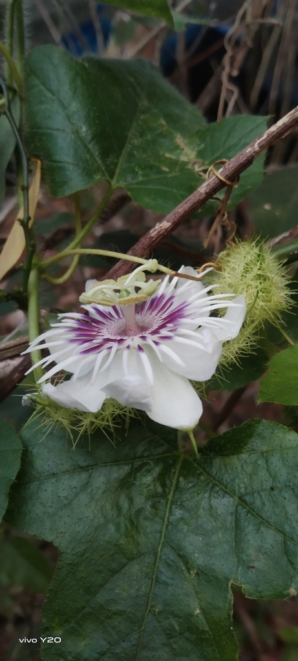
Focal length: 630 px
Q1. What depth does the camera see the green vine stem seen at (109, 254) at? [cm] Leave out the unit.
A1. 12.3

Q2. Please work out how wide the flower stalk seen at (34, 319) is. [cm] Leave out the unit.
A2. 0.2

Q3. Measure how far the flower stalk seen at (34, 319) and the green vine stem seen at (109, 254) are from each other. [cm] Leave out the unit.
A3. 2.4

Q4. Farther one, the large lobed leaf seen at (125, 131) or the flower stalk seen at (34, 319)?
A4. large lobed leaf

